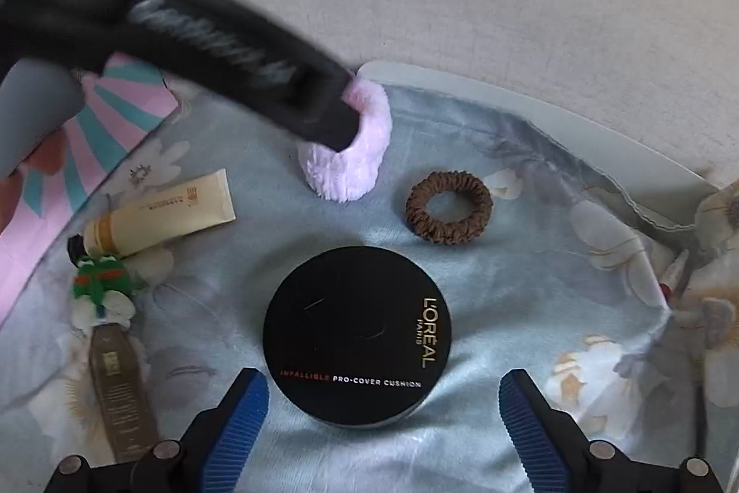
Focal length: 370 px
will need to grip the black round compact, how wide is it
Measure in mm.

74 millimetres

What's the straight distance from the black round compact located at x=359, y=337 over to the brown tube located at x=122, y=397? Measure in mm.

122 millimetres

